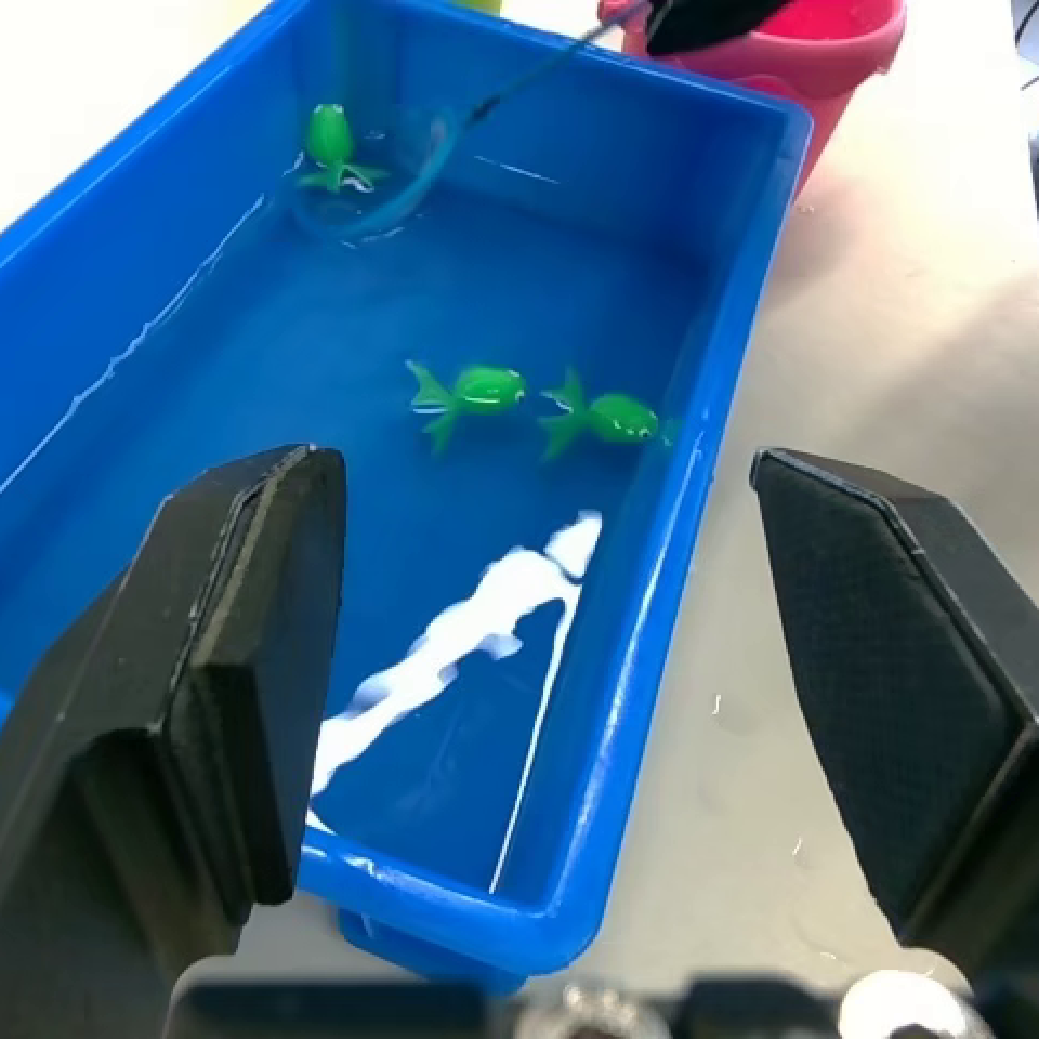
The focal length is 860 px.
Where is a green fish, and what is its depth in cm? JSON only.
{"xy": [488, 390], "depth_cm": 25.2}
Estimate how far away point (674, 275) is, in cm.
30.2
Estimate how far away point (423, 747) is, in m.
0.193
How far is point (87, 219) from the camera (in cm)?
20.7
